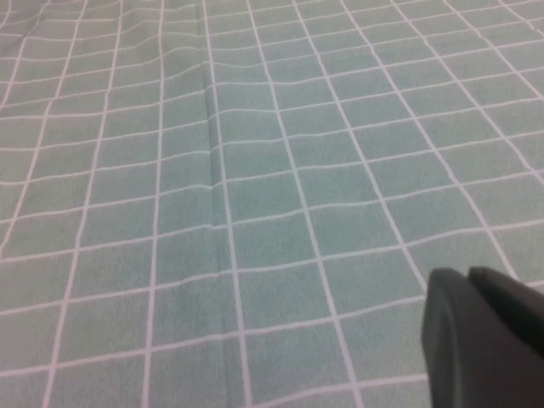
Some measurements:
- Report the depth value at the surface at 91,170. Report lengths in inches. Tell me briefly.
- The surface at 91,170 is at a depth of 14.7 in.
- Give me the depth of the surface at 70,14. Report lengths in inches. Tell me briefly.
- From the viewpoint of this photo, the surface at 70,14 is 23.4 in away.
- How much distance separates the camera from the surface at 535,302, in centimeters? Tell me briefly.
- The range from the camera to the surface at 535,302 is 9.3 cm.
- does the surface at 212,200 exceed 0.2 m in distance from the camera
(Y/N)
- Y
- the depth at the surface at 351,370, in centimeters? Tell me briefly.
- The distance from the camera to the surface at 351,370 is 23.7 cm.
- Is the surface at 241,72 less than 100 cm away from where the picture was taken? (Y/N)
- Y
